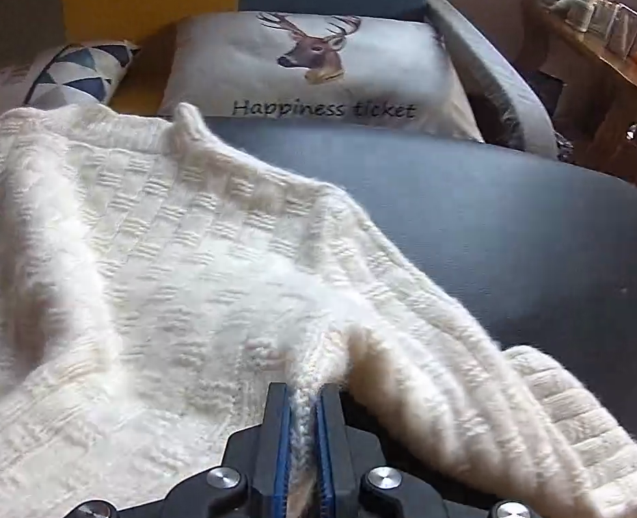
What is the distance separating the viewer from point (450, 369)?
0.591 feet

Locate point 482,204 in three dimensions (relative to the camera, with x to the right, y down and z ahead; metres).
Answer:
(0.133, -0.044, 0.322)

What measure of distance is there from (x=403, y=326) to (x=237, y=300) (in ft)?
0.269

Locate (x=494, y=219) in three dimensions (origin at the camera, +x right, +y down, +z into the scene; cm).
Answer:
(13.9, -3.2, 31.2)

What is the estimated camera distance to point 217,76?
601mm

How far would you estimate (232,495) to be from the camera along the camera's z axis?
0.243 ft

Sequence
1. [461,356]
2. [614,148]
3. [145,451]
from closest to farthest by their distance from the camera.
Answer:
1. [145,451]
2. [461,356]
3. [614,148]

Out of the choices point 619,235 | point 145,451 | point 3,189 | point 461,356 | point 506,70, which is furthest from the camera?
point 506,70

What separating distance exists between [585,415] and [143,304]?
0.771 ft

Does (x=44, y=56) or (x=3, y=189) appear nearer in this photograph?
(x=3, y=189)

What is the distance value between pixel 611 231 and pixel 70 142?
47.4 cm

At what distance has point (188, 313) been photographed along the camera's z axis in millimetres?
196

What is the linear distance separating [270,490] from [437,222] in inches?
10.03

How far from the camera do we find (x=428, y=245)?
285 millimetres

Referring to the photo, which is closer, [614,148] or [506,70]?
[506,70]

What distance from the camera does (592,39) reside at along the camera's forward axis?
2.535 feet

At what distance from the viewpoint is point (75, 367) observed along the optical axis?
0.162 meters

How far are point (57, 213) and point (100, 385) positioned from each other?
12.1cm

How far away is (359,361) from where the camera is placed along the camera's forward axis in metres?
0.175

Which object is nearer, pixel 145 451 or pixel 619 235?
pixel 145 451

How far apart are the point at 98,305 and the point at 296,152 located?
0.205 metres

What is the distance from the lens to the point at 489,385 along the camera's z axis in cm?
16.9

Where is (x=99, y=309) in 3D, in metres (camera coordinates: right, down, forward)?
(-0.108, 0.024, 0.187)
